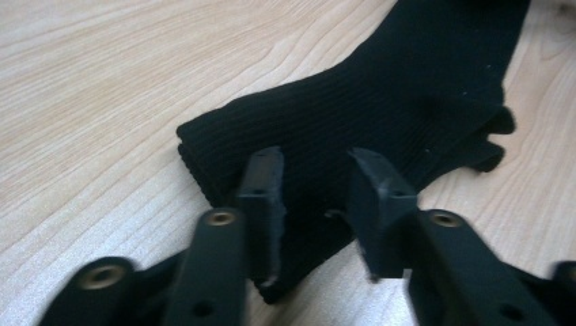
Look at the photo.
Find the depth of the ribbed cuff seen at (379,102).
=> 151mm
What is the direct line distance between the ribbed cuff seen at (379,102) and the spot at (280,114)?
=> 58mm
Okay, the spot at (298,302) versus the spot at (540,205): which one's closer to the camera?
=> The spot at (298,302)
How much more distant from the viewpoint is the spot at (453,91) than the spot at (78,287)?
=> 113mm
Please report how much more distance separates the camera from the spot at (530,118) than from the spot at (280,114).
=> 50mm
How far off is the spot at (242,209) from whoever took this picture?
=> 73mm
